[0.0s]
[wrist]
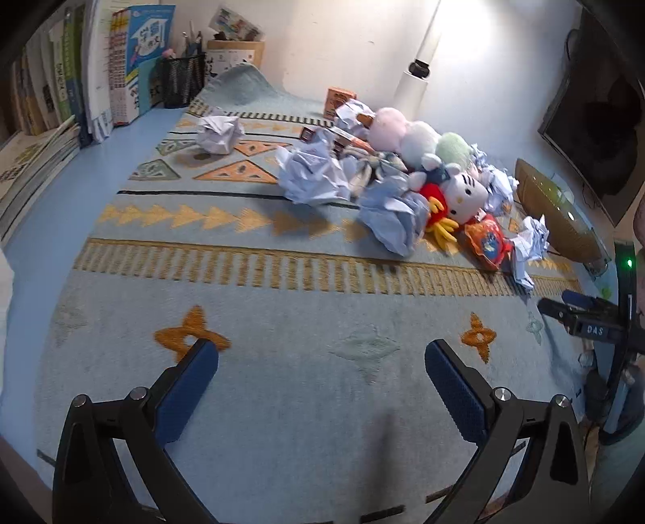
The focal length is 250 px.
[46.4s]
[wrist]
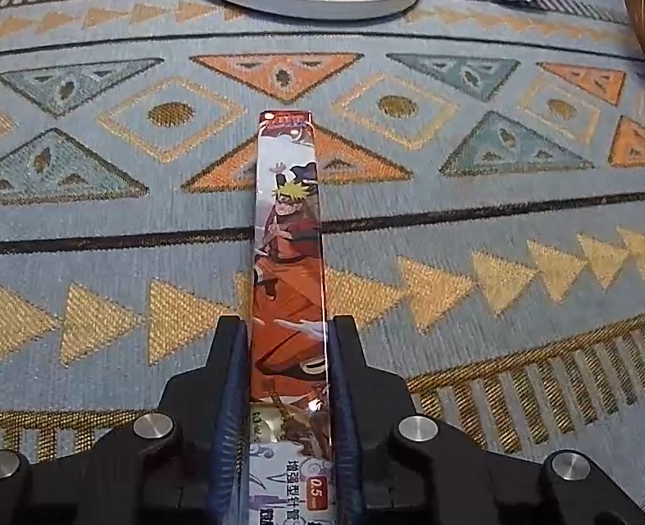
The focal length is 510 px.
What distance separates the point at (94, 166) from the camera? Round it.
0.17 metres

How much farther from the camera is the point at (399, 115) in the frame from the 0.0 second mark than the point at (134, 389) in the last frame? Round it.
0.09 metres

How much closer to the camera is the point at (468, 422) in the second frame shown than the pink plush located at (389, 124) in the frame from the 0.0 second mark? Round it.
0.08 metres

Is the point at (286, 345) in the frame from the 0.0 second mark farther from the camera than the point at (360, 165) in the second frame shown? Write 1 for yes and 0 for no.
0

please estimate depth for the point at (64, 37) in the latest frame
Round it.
0.22 metres

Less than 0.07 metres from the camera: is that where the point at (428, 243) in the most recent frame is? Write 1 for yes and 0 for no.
0

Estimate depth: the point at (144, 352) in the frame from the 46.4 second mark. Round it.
0.14 metres

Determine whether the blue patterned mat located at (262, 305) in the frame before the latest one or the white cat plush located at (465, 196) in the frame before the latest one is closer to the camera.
the blue patterned mat

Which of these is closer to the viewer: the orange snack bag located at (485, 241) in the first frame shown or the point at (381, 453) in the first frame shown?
the point at (381, 453) in the first frame shown

